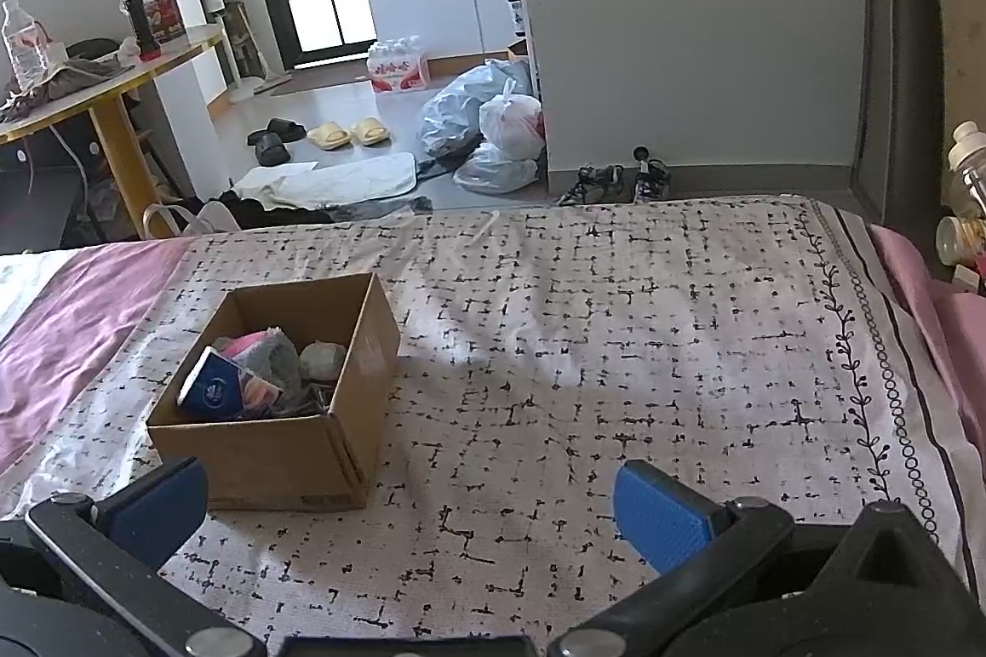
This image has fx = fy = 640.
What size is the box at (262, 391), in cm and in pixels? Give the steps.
Actual span ≈ 18.9 cm
Edges: (165, 391), (389, 393)
Span in the image = √((389 - 165)² + (393 - 391)²) = 224 px
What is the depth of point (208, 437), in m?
0.442
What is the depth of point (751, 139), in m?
1.528
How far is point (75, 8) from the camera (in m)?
1.636
